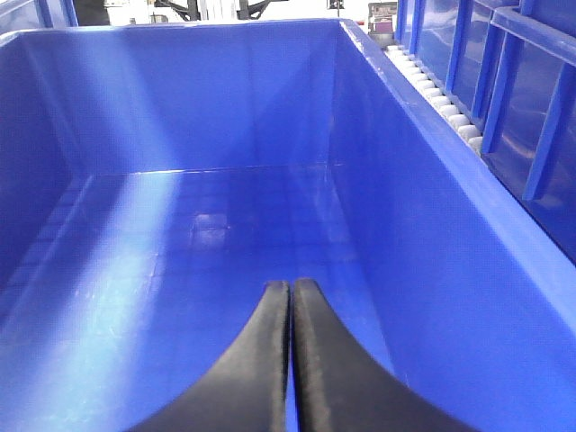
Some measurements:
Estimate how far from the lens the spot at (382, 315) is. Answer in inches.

~13.5 inches.

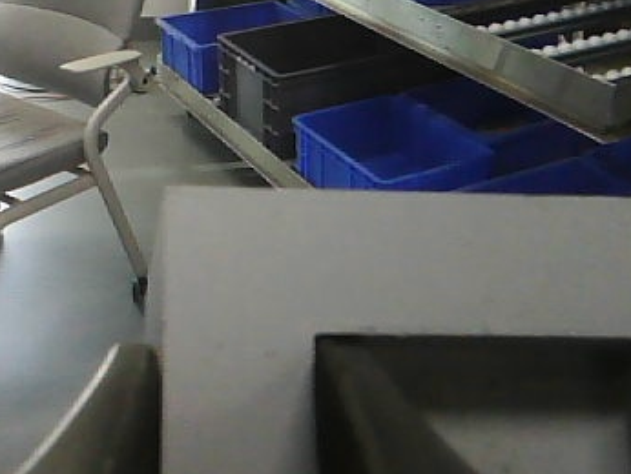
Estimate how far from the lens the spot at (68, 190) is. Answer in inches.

~70.4 inches.

